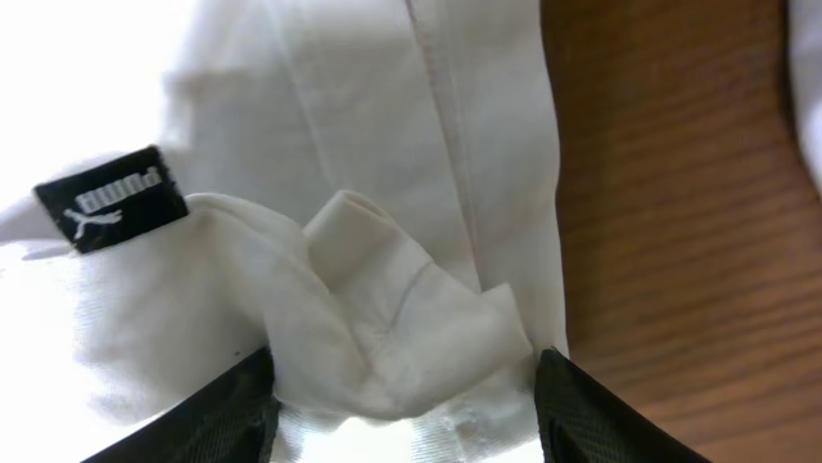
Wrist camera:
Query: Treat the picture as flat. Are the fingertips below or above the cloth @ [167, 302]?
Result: below
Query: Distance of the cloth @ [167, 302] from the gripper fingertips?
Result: 2.1 in
